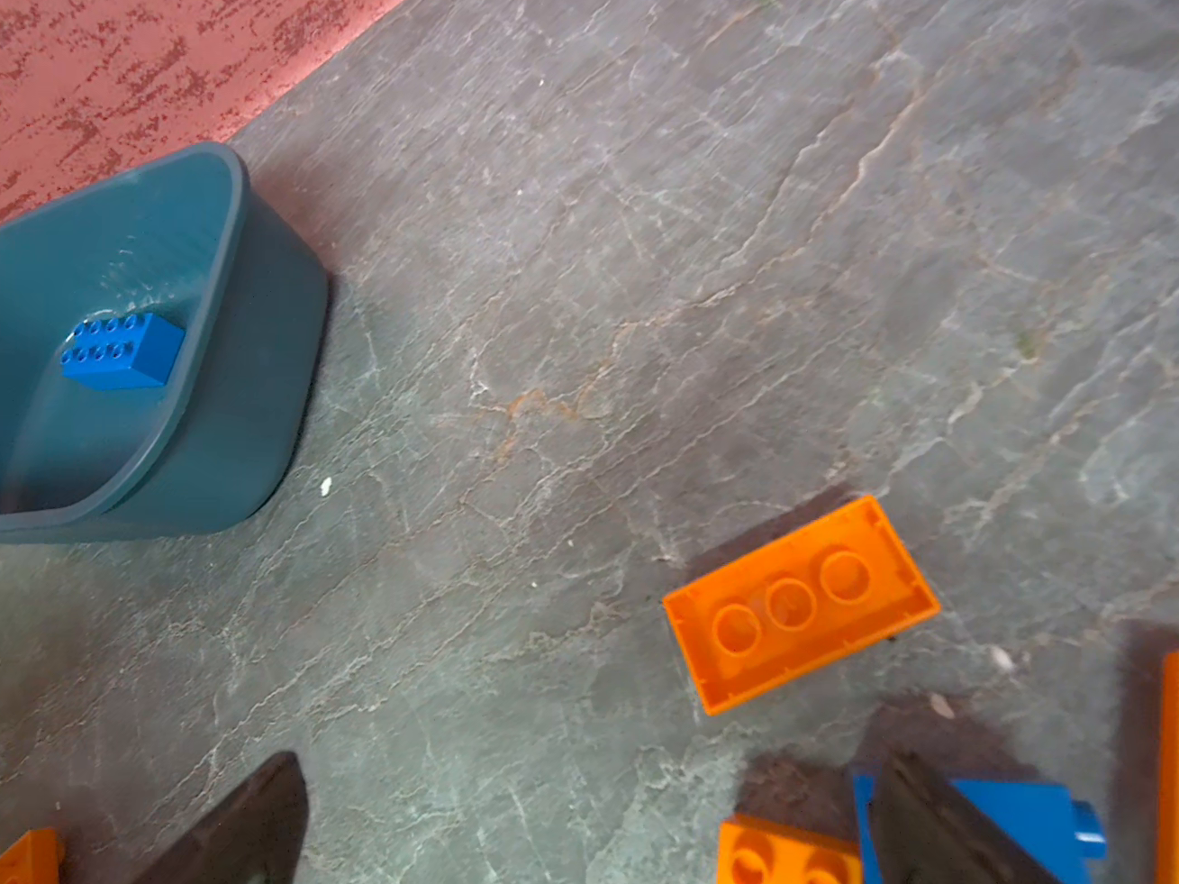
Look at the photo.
Left/right direction to push the orange lego at (829, 591) to the blue brick at (120, 355): left.
the blue brick at (120, 355) is the destination; in depth from the camera, the orange lego at (829, 591) goes farther
Vertical direction in the photo, the orange lego at (829, 591) to the blue brick at (120, 355): up.
